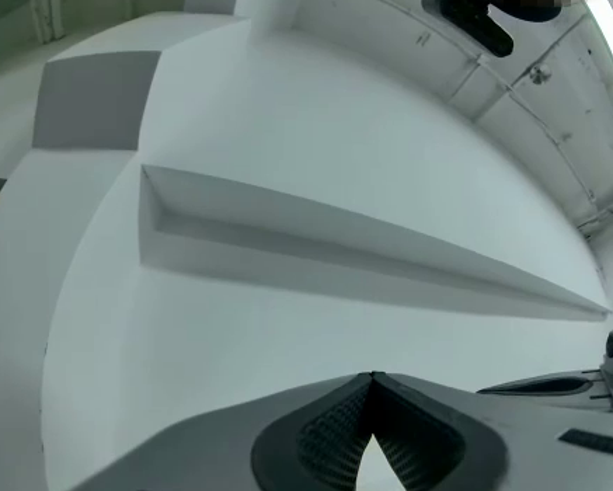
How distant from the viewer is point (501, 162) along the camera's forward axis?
43.59 inches

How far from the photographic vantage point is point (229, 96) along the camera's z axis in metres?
0.567

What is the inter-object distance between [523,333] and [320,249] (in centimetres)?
97.7

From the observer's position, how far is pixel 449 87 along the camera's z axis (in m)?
1.242

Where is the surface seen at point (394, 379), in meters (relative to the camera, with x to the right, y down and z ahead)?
(0.040, 0.066, 0.084)

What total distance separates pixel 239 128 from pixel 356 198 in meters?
0.329

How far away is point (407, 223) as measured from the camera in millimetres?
469

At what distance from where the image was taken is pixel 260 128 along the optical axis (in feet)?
1.693

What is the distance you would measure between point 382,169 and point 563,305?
67.29 inches

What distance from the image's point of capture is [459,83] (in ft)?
3.860

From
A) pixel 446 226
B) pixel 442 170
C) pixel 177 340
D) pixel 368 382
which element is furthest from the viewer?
pixel 442 170

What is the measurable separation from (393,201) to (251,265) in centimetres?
37.6

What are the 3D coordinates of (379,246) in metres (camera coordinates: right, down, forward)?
(0.195, -0.001, 0.551)

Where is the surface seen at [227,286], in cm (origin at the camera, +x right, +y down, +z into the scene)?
(-17.5, 8.7, 47.0)

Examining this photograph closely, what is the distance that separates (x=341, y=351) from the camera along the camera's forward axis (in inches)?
17.33

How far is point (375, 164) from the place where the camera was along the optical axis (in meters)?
0.555

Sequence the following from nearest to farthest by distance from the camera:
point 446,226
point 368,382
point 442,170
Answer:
point 368,382, point 446,226, point 442,170

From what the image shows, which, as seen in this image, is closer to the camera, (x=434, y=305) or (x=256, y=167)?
(x=256, y=167)

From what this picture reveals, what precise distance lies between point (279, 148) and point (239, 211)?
6.73 inches

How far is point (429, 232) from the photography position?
1.561ft

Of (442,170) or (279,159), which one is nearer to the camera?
(279,159)

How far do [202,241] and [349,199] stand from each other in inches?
13.96

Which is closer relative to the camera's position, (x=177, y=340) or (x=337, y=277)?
(x=177, y=340)
